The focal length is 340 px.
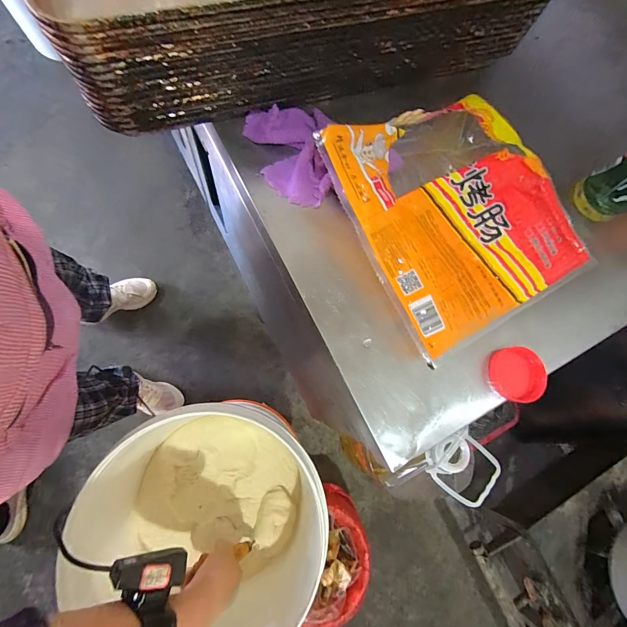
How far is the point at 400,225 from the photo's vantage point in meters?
0.393

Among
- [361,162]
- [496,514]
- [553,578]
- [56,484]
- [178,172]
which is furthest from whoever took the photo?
[178,172]

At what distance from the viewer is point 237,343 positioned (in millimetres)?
1184

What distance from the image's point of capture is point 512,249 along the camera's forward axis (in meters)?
0.427

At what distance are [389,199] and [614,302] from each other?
0.339m

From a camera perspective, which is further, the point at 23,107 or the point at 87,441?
the point at 23,107

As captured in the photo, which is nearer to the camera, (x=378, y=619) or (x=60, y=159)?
(x=378, y=619)

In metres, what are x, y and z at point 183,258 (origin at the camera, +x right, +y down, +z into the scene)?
(-0.462, -0.197, 1.219)

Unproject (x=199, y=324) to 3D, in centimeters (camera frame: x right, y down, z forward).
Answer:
(-39.5, 3.9, 117.9)

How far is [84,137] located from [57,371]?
1.182m

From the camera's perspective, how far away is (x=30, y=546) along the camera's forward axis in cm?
97.4

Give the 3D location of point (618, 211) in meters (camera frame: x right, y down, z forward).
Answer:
(0.415, -0.139, 0.465)

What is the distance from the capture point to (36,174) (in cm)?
122.8

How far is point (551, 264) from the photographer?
43.2 cm

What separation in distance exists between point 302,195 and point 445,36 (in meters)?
0.273

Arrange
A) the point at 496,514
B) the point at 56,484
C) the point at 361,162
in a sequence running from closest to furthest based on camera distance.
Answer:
the point at 361,162 < the point at 496,514 < the point at 56,484

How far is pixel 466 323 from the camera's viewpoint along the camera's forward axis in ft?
1.276

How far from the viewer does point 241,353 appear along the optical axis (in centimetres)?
118.1

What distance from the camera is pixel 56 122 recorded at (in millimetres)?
1259

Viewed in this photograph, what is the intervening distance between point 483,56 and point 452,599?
1.393m

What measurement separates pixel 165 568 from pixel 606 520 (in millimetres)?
1016

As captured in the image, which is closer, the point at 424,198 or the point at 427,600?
the point at 424,198

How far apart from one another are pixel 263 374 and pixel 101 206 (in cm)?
84.2
